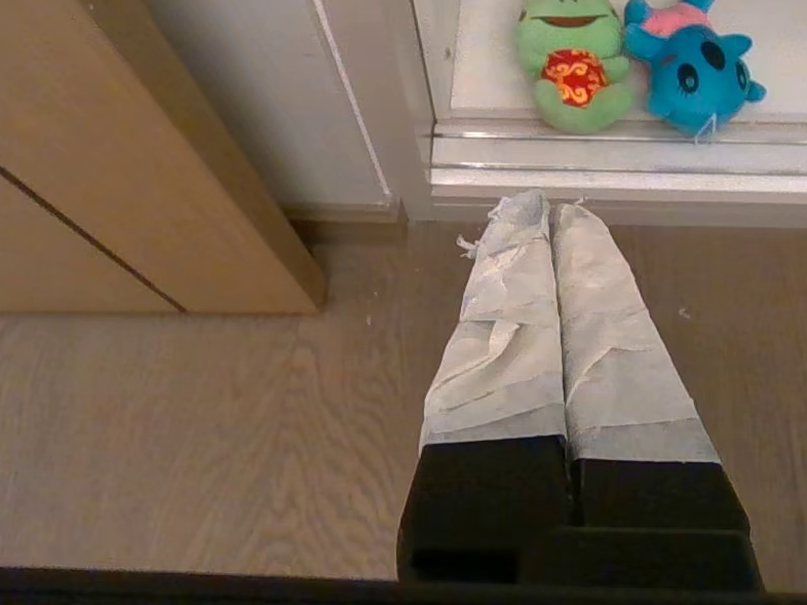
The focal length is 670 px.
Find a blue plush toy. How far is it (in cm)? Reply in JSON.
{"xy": [705, 87], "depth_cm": 67.3}
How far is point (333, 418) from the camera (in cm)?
69.2
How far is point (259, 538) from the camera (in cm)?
64.3
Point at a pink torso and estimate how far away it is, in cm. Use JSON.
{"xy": [682, 15], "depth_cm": 72.4}
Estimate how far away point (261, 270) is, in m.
0.608
